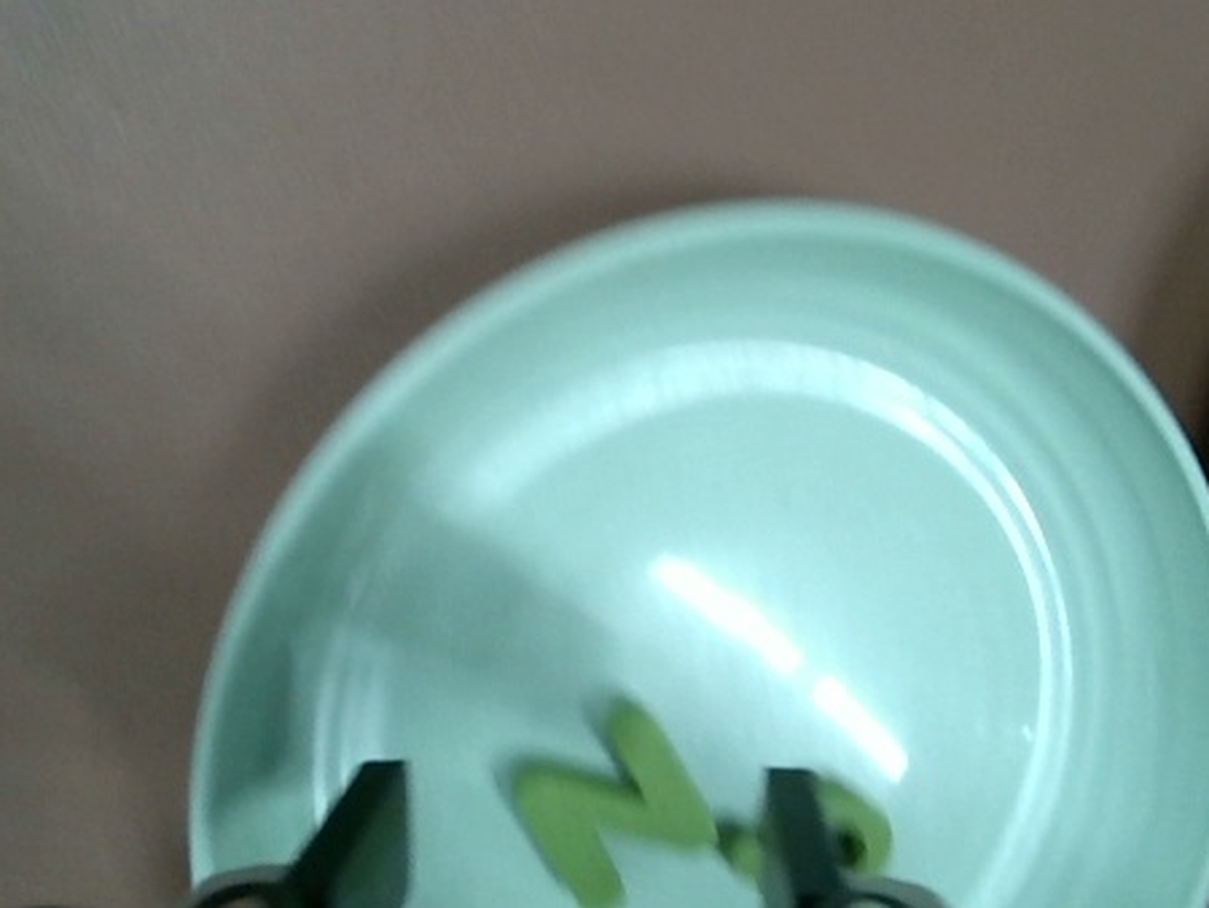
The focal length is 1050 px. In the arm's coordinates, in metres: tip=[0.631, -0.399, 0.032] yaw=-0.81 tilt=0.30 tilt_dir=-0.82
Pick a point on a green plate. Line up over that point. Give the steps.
Green plate: pixel (758, 484)
Going straight down, the gripper lands at: (550, 784)
Error right in the image ≈ 0.043 m
Error up in the image ≈ 0.053 m
Image right, in the arm's axes = (cos(yaw), sin(yaw)) = (cos(-0.81), sin(-0.81)) = (0.689, -0.724)
Image up, in the arm's axes = (-sin(yaw), cos(yaw)) = (0.724, 0.689)
Move = error right * image right + error up * image up = 0.043 * (0.689, -0.724) + 0.053 * (0.724, 0.689) = (0.068, 0.005) m
Target = tip + move = (0.631, -0.399) + (0.068, 0.005) = (0.699, -0.394) m
Length of the move = sqrt(0.068^2 + 0.005^2) = 0.068 m
Already lined up (within 0.02 m)? 0.068 >= 0.02, so no
